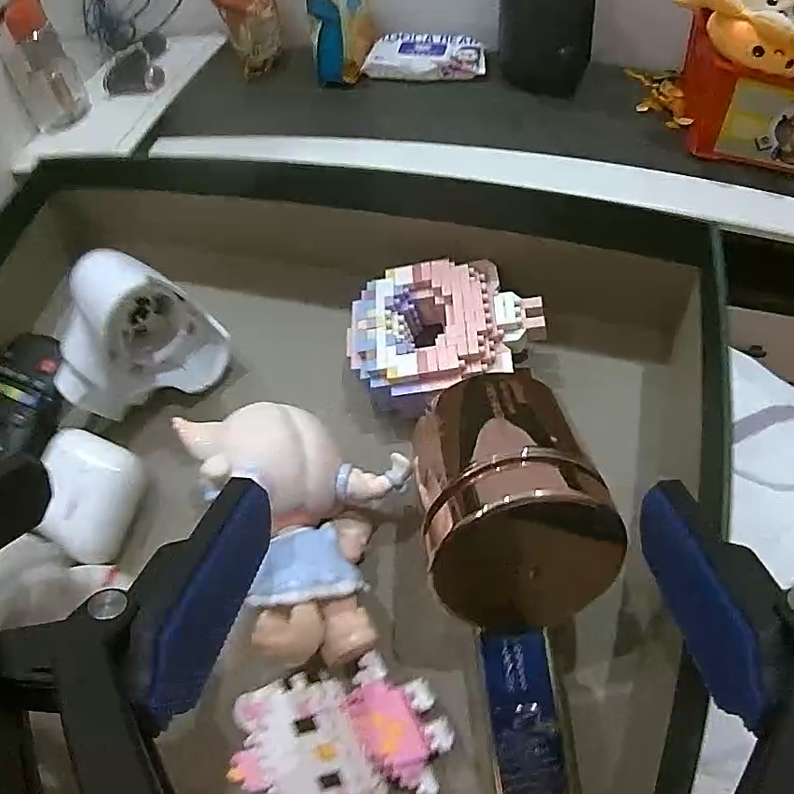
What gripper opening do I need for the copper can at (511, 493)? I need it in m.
approximately 0.040 meters
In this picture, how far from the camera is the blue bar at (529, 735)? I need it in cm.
approximately 12.0 centimeters
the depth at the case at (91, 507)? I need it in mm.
approximately 152 millimeters
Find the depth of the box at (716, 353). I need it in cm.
approximately 14.3 centimeters
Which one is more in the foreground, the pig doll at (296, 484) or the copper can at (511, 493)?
the copper can
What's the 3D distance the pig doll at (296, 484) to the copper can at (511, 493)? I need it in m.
approximately 0.062 meters
